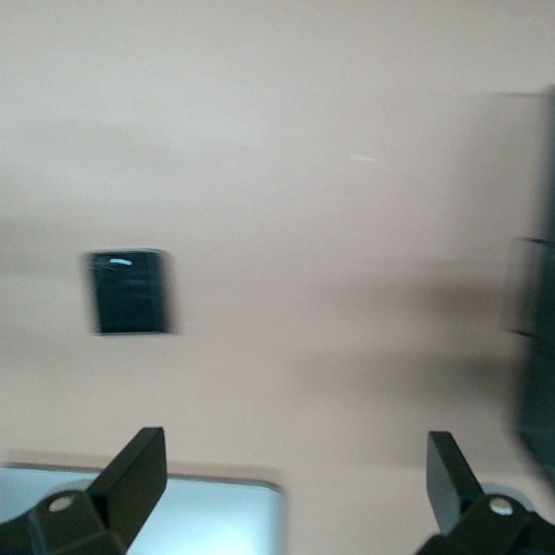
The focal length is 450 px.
gripper aperture needed for the small squarish black phone, in inches? Leave out the unit. Answer: 3.1
dist the closed silver laptop at (214, 516) to the small squarish black phone at (127, 291), in inches? Leave out the unit. Answer: 10.1
